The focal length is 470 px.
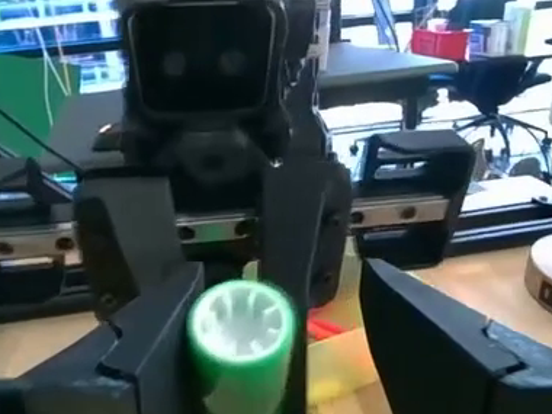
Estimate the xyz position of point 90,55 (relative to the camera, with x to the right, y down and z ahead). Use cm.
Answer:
(-133.4, -108.6, 325.5)

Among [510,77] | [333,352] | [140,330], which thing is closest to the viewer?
[140,330]

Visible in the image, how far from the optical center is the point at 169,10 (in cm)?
13.2

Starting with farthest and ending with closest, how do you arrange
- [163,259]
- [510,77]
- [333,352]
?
1. [510,77]
2. [333,352]
3. [163,259]

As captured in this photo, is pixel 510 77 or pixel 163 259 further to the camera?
pixel 510 77

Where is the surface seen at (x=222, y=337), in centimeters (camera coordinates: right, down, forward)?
(-0.9, 2.3, 8.3)

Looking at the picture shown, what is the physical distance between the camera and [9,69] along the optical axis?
111.32 inches

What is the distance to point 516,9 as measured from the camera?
2.107 metres

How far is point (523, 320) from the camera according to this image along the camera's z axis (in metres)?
0.457

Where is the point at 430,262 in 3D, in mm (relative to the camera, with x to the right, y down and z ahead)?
(62, 22, 195)

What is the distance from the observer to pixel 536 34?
242.5cm

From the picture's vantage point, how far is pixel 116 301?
0.488ft

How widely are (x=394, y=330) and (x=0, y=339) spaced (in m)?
0.488

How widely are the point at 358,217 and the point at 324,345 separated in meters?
0.194

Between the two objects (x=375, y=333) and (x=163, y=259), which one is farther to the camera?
(x=163, y=259)

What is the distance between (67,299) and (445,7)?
348.9 centimetres

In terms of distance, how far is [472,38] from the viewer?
2153 millimetres

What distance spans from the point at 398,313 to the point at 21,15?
12.163 feet

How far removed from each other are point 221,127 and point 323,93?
0.758 metres

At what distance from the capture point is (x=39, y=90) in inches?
109.04

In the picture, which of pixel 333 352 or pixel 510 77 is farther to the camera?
pixel 510 77

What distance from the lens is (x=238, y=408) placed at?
87 millimetres

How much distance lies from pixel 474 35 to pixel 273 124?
7.523 ft
